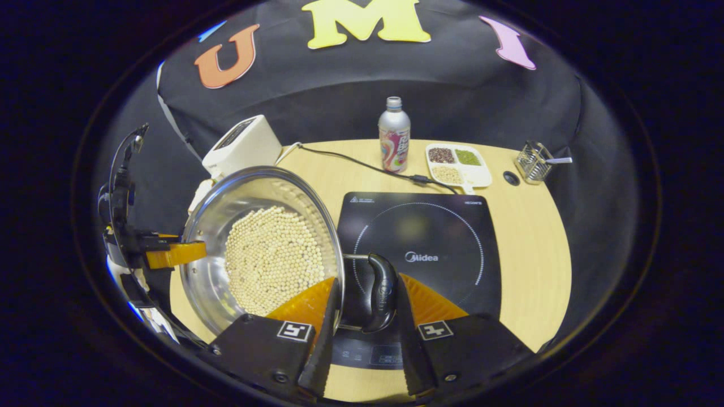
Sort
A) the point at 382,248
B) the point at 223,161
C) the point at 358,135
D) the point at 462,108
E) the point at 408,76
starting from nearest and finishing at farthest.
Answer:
the point at 382,248
the point at 223,161
the point at 408,76
the point at 462,108
the point at 358,135

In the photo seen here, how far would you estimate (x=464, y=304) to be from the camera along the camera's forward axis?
192 mm

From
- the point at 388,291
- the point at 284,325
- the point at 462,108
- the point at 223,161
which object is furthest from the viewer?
the point at 462,108

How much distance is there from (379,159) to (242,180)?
347 millimetres

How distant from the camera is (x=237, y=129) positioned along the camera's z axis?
1.318 ft

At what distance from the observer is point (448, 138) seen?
21.93 inches

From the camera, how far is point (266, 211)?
0.737 ft

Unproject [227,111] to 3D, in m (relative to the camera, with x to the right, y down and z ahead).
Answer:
(-0.537, -0.431, 0.460)

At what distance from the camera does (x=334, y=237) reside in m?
0.142

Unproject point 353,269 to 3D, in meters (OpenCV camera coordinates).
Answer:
(-0.013, 0.093, 0.229)

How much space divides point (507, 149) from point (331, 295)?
64.1cm

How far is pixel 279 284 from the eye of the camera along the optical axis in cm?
18.5

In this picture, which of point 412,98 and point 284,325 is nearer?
point 284,325

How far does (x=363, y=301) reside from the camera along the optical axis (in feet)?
0.673

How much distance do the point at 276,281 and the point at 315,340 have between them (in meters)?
0.155

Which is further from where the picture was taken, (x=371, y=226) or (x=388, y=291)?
(x=371, y=226)

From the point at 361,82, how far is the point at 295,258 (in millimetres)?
536

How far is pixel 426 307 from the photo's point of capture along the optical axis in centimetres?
9.0

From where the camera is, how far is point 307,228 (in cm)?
20.9

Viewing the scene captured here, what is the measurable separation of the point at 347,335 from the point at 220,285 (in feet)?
0.659

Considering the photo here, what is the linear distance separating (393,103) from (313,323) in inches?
14.19

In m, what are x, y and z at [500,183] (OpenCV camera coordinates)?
(0.338, -0.069, 0.352)

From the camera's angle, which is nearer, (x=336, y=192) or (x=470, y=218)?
(x=470, y=218)
